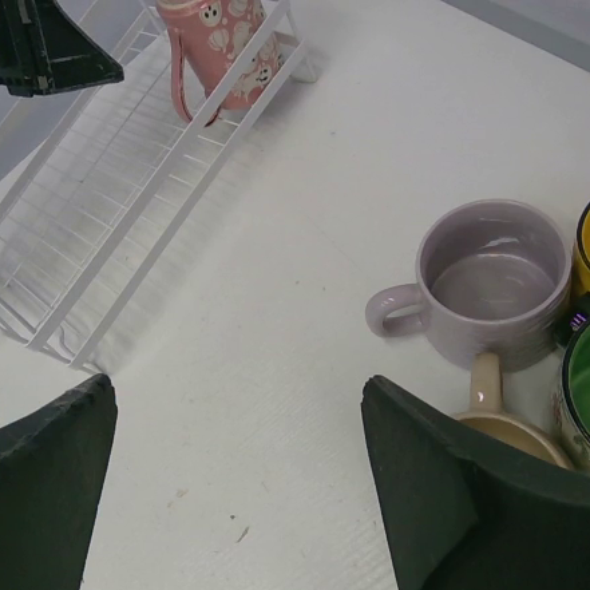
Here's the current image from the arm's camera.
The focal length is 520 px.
**Question:** Turned a quarter turn counterclockwise, would the pink mug at (208, 30) sit above the lilac mug at (493, 266) in the picture?
**Answer:** no

**Question:** Knock the pink mug at (208, 30) into the lilac mug at (493, 266): which way does the lilac mug at (493, 266) go on camera, left or right?
**Answer:** right

**Question:** The beige mug at (487, 418) would end up on which side, right or left, if the picture were turned through 180°?
**Answer:** left

**Question:** Someone facing the camera is told to glance toward the beige mug at (487, 418). With 12 o'clock straight ahead, should they glance nearer 9 o'clock or 3 o'clock?
**Answer:** 9 o'clock

